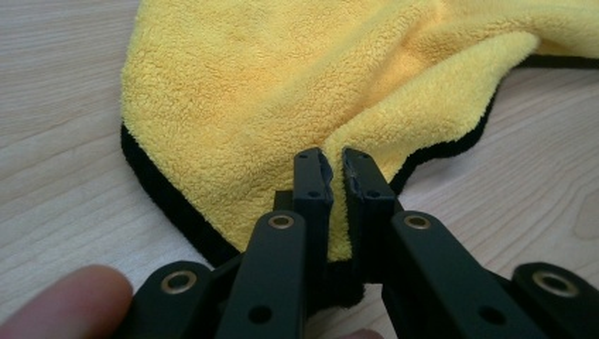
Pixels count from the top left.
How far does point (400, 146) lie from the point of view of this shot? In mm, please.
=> 111 millimetres
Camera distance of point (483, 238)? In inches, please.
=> 4.9 inches
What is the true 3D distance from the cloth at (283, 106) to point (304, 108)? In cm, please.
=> 0.8 centimetres
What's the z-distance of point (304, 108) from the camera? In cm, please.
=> 11.3 centimetres
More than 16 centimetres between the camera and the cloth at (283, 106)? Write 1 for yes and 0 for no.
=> 0
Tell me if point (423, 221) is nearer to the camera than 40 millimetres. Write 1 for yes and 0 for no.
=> 0
